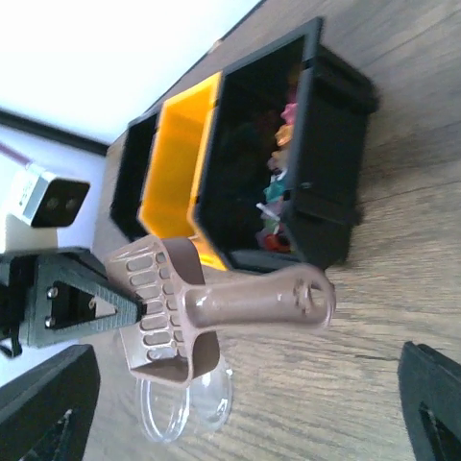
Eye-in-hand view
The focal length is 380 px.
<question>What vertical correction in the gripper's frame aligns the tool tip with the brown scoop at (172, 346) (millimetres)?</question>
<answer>99 mm down</answer>
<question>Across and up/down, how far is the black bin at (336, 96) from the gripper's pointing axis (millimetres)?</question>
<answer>62 mm right, then 46 mm up</answer>
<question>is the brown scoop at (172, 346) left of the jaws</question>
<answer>Yep</answer>
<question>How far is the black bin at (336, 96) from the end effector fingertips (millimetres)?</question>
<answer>219 mm</answer>
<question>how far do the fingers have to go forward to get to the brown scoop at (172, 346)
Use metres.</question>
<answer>0.115 m</answer>
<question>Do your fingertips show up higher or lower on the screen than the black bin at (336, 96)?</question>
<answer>Lower</answer>
